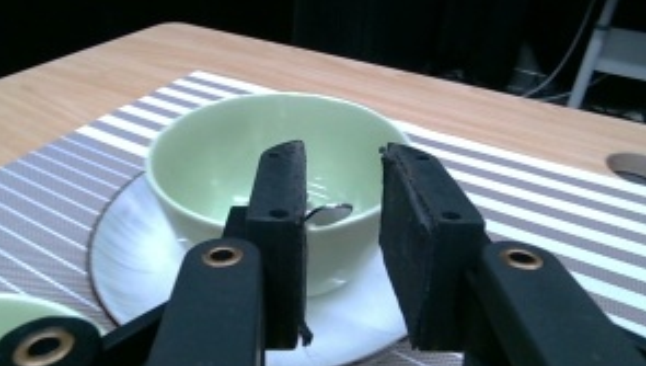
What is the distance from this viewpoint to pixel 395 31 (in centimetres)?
166.9

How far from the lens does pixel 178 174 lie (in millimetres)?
231

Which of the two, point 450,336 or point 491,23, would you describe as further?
point 491,23

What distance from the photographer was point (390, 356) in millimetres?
216

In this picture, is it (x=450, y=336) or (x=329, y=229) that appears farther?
(x=329, y=229)

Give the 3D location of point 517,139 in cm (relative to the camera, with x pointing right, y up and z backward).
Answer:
(15.5, 3.5, -38.5)

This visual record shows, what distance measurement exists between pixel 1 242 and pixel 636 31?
70.74 inches

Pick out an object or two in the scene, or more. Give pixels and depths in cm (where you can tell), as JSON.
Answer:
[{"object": "white saucer plate", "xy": [130, 259], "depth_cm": 23.6}, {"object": "pale green bowl", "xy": [204, 161], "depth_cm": 25.0}, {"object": "metal spoon", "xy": [331, 213]}]

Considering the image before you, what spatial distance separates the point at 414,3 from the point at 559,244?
1.61 metres

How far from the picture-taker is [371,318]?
0.722 feet

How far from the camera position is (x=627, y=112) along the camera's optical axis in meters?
1.86

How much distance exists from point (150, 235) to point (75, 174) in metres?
0.11

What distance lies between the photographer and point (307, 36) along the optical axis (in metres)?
1.54

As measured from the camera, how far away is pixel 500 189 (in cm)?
32.6

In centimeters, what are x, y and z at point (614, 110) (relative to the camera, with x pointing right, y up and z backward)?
(113.7, 28.4, -188.6)

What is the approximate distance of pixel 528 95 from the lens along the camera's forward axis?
6.211ft

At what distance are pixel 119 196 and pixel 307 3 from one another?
1.33 metres

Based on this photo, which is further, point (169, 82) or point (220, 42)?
point (220, 42)
